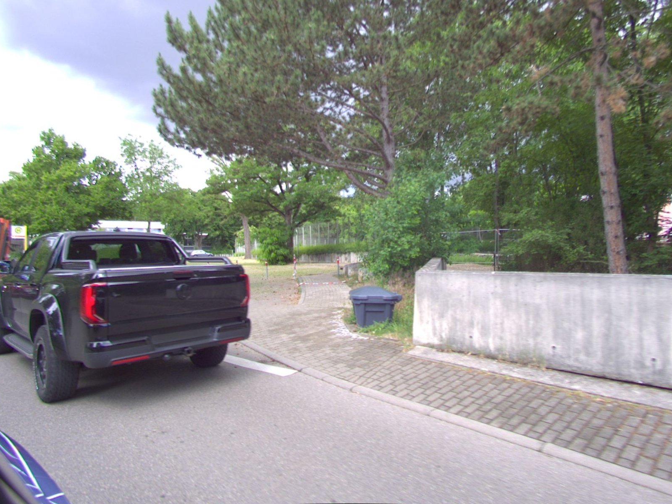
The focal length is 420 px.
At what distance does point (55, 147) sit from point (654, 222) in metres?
42.5

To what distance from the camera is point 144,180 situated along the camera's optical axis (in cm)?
3950

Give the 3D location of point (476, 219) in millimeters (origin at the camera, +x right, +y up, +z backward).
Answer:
(4302, 975, -12649)

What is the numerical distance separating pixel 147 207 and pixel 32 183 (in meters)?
8.72

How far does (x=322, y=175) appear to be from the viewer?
1330 inches

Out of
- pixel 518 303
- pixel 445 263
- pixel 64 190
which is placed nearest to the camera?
pixel 518 303

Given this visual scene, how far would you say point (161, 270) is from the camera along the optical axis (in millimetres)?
3674

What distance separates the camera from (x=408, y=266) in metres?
10.3

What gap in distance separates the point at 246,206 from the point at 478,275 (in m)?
34.2

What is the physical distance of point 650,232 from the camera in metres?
12.6

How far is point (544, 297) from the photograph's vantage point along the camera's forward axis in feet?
14.8

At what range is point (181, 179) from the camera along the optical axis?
41743mm

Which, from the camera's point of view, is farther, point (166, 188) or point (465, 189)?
point (166, 188)

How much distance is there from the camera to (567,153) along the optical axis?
14.8 meters

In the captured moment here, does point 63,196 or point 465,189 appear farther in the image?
point 63,196

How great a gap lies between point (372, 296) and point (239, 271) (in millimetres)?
3081

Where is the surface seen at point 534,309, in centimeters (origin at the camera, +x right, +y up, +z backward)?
(221, -62, -457)

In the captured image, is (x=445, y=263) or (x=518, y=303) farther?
(x=445, y=263)

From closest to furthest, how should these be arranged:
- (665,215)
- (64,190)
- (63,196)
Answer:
(665,215), (63,196), (64,190)

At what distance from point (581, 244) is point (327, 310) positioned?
9.51 meters

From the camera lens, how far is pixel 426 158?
12545 millimetres

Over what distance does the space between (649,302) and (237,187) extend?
30.9 meters

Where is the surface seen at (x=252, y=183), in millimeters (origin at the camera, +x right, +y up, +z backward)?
(-6421, 5151, -32687)
